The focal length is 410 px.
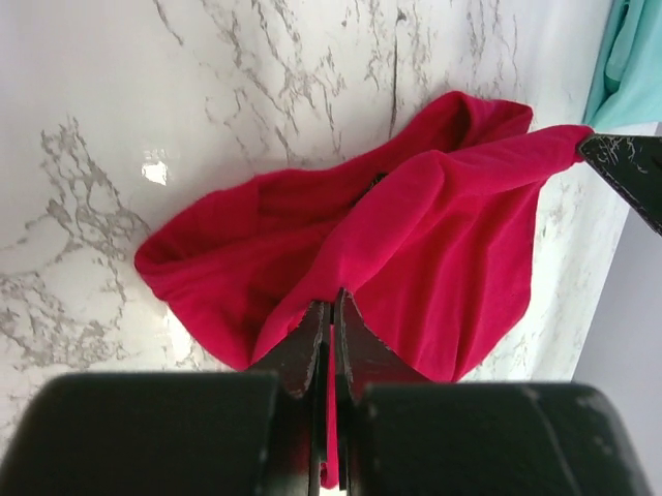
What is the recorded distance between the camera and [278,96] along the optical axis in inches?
6.87

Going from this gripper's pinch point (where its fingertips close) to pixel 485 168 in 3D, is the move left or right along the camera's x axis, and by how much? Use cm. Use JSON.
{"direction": "right", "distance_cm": 7.4}

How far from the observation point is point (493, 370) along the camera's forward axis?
0.448m

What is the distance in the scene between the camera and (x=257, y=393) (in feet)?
0.108

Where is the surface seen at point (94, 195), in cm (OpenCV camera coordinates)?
(-8.6, -1.9, 14.2)

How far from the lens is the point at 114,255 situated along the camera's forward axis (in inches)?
6.03

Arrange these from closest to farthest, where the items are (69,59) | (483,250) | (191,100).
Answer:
(69,59) < (191,100) < (483,250)

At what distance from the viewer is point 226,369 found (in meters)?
0.204

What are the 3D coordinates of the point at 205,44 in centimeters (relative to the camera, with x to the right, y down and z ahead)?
(-4.9, -7.6, 14.9)

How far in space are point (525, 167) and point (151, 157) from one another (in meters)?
0.178

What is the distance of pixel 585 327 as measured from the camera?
653 mm

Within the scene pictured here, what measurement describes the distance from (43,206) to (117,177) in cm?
2.5

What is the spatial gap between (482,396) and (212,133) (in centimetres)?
15.4

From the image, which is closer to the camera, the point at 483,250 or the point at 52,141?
the point at 52,141

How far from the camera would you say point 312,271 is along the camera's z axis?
0.484 ft

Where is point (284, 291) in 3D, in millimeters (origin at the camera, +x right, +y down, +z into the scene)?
(-24, 20, 189)

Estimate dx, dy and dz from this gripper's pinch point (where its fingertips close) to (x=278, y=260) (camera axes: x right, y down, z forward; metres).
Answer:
(-0.025, -0.013, 0.037)

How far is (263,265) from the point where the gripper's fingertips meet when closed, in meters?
0.047

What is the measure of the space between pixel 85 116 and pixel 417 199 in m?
0.126

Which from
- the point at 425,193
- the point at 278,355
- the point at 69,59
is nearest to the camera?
the point at 278,355

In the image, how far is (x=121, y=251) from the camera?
154 millimetres

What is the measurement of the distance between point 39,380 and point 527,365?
0.521 metres

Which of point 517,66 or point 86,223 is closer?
point 86,223

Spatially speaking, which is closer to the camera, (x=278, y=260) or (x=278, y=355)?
(x=278, y=355)

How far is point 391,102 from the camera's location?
0.713 ft

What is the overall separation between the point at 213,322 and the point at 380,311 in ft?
0.314

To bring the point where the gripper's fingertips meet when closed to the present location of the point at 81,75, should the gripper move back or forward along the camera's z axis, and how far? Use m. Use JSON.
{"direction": "back", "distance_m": 0.021}
